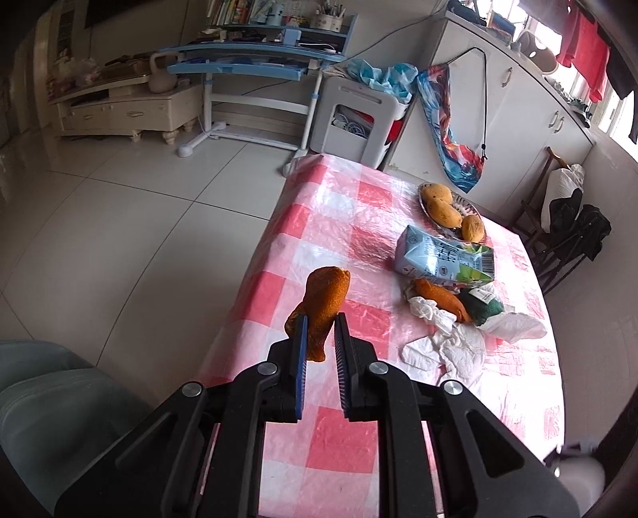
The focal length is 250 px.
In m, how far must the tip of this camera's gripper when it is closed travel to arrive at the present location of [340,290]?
0.027

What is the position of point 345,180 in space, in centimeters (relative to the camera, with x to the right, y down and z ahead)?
(4.4, -12.4, 36.9)

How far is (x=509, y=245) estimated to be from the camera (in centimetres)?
39.6

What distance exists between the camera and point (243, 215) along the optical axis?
875 mm

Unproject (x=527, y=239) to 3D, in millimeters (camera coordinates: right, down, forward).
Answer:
(1278, -122, 1086)

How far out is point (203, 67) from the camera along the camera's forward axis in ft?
2.046

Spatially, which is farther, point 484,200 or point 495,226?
point 484,200

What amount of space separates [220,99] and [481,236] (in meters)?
1.302

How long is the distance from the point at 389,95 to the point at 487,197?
824 mm

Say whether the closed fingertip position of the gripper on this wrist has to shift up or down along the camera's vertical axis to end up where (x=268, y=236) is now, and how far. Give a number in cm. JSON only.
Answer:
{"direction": "up", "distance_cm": 6.3}

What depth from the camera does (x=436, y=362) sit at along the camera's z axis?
0.705ft

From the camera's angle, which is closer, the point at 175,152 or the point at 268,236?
the point at 268,236

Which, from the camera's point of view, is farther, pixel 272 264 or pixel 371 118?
pixel 371 118

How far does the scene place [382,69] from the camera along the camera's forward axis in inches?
32.16

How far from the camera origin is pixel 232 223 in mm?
838

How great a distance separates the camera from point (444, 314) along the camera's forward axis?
0.231 metres

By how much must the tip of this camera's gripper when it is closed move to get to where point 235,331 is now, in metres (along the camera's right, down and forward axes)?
(-0.071, 0.027, 0.068)

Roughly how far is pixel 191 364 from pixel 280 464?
1.627 feet

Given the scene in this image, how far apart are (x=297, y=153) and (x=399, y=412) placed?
1261 mm

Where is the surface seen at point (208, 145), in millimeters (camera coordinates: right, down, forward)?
(-586, -616, 1133)

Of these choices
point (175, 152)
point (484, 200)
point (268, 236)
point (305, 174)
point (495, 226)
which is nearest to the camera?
point (268, 236)

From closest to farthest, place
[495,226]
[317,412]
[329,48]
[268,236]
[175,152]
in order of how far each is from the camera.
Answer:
[317,412]
[268,236]
[495,226]
[329,48]
[175,152]

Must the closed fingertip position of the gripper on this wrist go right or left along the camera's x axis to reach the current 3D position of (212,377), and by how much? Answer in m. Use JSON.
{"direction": "left", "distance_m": 0.086}

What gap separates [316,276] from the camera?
0.410 ft

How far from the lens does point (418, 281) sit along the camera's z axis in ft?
0.838

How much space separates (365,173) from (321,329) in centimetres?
34.5

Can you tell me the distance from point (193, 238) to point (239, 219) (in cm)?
18.7
